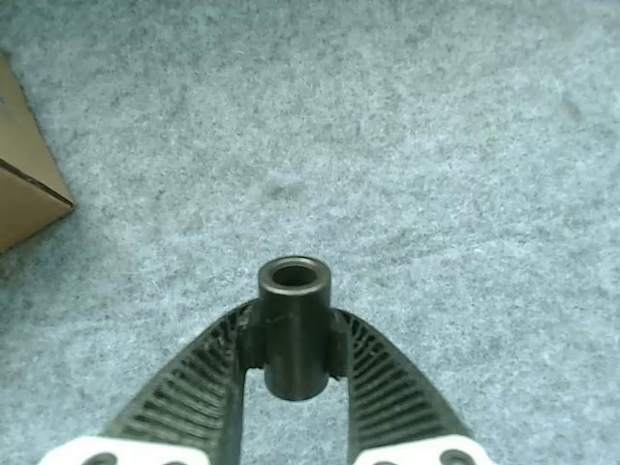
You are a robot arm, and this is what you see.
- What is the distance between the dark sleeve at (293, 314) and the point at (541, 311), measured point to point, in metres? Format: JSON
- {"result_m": 0.109}
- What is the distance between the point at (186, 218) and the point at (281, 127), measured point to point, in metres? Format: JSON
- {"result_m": 0.058}
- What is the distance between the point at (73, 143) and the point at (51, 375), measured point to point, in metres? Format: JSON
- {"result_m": 0.102}
